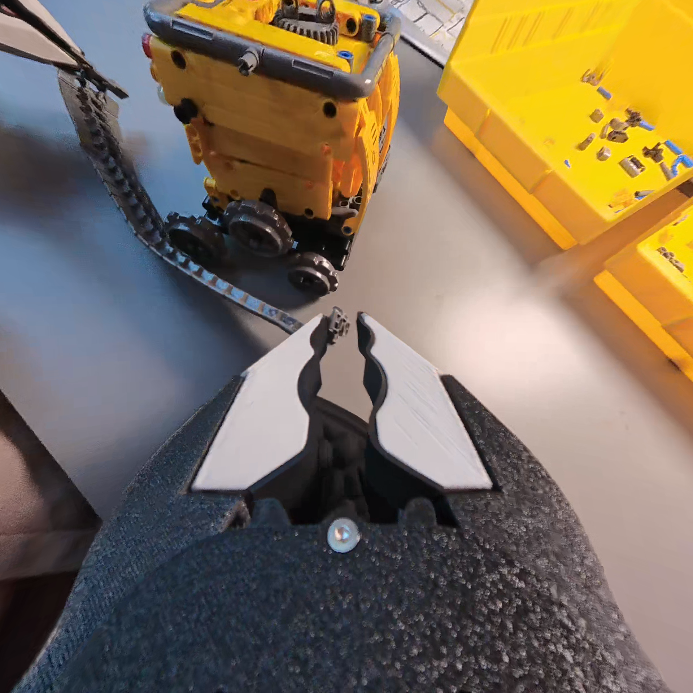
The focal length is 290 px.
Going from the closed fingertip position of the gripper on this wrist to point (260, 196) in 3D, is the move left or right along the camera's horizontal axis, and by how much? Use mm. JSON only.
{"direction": "left", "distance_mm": 50}

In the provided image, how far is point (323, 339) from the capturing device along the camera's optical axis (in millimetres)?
123

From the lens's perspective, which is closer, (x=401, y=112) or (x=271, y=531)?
(x=271, y=531)

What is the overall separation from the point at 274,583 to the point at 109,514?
0.537ft

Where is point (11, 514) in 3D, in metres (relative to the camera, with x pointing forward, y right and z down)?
(0.147, -0.170, 0.085)

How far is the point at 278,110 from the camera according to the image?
0.418ft

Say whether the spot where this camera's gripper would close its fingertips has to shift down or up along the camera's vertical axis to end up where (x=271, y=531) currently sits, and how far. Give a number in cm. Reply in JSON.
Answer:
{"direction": "down", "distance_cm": 4.7}

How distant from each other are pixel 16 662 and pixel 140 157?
0.321 m

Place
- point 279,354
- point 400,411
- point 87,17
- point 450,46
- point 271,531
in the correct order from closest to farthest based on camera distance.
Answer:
point 271,531, point 400,411, point 279,354, point 87,17, point 450,46

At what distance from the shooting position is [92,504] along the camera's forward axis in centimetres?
15.3

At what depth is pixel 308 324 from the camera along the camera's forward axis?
0.123 metres

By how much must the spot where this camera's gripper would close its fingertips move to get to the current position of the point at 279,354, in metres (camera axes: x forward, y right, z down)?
(-0.048, -0.024, 0.017)

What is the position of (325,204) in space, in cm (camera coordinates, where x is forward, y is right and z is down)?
(16.6, -1.2, -8.1)

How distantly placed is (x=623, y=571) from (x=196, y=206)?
38.6 cm

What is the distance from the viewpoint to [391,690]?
3.7 cm

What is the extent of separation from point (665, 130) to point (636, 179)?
0.360 feet

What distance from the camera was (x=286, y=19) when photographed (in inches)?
5.00

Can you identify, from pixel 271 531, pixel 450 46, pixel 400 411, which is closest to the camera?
pixel 271 531

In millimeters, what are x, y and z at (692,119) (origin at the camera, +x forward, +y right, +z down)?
(334, 398, -261)

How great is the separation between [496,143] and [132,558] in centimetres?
34.4

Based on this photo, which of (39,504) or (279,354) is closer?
(279,354)

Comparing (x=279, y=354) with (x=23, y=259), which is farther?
(x=23, y=259)

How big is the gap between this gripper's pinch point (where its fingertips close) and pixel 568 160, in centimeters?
34.2

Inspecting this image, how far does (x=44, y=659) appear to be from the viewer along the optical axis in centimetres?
4.2

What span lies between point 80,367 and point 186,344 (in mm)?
59

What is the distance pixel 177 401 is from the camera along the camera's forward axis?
178 millimetres

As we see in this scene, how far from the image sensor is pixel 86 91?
0.700 ft
